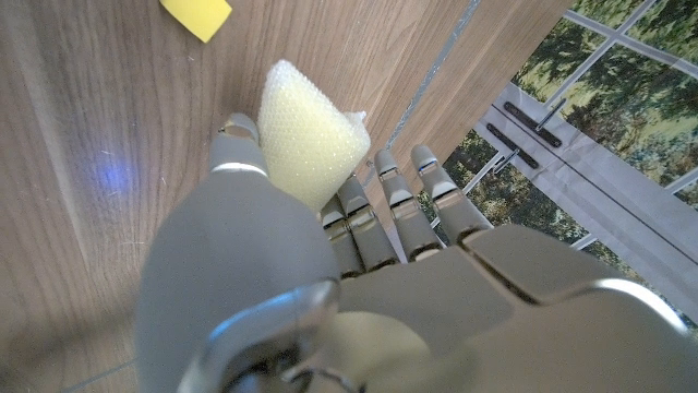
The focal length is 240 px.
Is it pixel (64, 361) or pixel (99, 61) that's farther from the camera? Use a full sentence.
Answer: For pixel (64, 361) versus pixel (99, 61), the deeper object is pixel (64, 361).
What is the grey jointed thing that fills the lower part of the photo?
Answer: It is a robot hand with jointed fingers.
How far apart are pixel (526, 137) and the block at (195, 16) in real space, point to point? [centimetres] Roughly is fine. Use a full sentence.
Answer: Going straight from pixel (526, 137) to the block at (195, 16) covers 54cm.
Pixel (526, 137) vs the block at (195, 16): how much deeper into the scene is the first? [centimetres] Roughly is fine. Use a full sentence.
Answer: The difference in camera distance, pixel (526, 137) minus the block at (195, 16), is 31cm.
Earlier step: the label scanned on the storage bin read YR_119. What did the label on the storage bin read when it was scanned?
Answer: The label on the storage bin read YR_119.
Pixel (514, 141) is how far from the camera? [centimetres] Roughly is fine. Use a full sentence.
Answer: From the look of it, pixel (514, 141) is 48cm from the camera.
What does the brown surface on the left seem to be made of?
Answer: It seems to be made of wood or a wood-look laminate.
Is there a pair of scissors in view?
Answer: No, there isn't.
